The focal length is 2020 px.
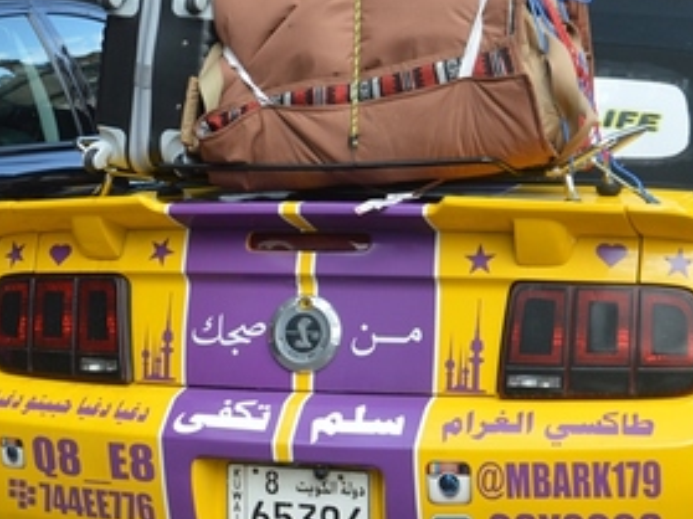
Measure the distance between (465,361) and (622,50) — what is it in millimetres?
1454

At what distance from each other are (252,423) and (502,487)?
22.5 inches

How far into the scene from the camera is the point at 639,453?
161 inches

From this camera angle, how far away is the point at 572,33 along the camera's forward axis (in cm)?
473

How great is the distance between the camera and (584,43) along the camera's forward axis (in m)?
4.77

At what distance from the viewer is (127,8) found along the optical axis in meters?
4.82

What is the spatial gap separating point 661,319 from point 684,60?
1.29 meters

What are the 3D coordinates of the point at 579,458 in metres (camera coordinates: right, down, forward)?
(0.48, 0.41, 4.12)

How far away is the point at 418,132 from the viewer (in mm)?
4363

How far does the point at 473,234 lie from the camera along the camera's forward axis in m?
4.30

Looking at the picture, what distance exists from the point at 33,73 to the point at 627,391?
3171mm

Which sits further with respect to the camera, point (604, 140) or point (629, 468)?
point (604, 140)

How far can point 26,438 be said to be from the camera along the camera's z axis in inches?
180

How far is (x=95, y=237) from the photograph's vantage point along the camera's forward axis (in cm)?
456

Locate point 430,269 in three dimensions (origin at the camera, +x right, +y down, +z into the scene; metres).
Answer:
(0.18, 0.02, 4.30)

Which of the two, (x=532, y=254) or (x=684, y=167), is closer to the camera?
(x=532, y=254)

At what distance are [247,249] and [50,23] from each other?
2.70 metres

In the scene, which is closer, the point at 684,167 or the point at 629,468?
the point at 629,468

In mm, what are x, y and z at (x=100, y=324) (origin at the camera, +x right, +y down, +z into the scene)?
(-558, 147, 4585)

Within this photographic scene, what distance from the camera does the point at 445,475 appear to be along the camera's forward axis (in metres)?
4.18

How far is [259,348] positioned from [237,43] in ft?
2.38
